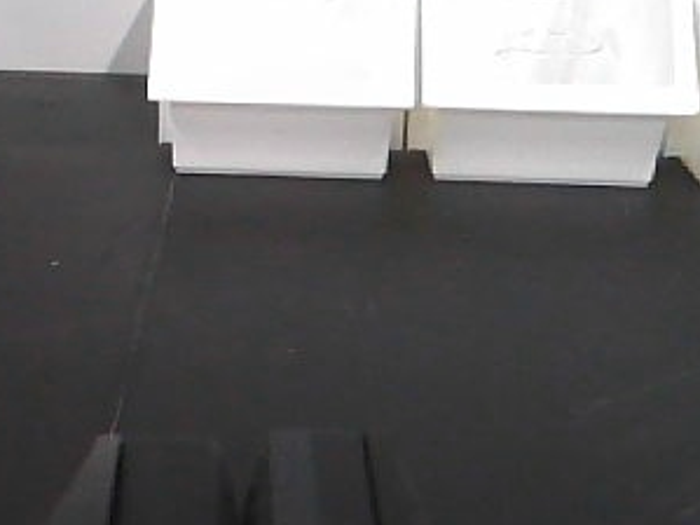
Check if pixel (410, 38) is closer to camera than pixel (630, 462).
Nope.

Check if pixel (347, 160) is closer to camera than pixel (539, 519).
Nope.

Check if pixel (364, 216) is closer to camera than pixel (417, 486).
Nope.

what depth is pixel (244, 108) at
Relative to the camera, pixel (244, 108) sits at a depth of 26.3 inches.

